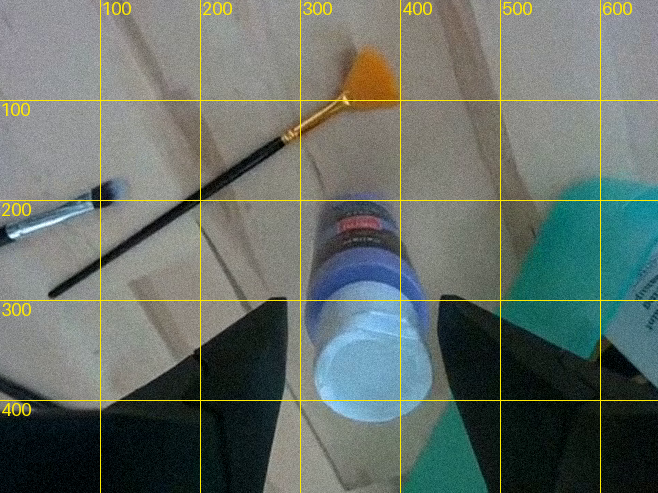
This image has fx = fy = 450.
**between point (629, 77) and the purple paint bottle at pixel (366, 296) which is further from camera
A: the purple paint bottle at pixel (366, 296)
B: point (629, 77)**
B: point (629, 77)

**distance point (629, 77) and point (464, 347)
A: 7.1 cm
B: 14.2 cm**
B: 14.2 cm

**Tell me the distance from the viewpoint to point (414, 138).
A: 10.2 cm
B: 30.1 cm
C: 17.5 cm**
C: 17.5 cm

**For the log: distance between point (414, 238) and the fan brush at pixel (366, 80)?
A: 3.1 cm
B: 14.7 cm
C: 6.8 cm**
C: 6.8 cm

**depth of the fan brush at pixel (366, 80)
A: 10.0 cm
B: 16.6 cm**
B: 16.6 cm

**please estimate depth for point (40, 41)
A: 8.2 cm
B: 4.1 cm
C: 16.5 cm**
C: 16.5 cm

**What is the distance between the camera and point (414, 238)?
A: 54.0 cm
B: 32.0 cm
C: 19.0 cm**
C: 19.0 cm

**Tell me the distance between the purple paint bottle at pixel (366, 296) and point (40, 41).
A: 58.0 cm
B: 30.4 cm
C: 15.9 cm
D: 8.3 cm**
C: 15.9 cm

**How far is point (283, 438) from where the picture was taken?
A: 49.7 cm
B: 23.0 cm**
B: 23.0 cm

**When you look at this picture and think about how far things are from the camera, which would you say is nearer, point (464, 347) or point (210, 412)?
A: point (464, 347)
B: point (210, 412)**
B: point (210, 412)

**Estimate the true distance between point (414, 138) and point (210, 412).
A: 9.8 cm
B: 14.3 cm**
B: 14.3 cm

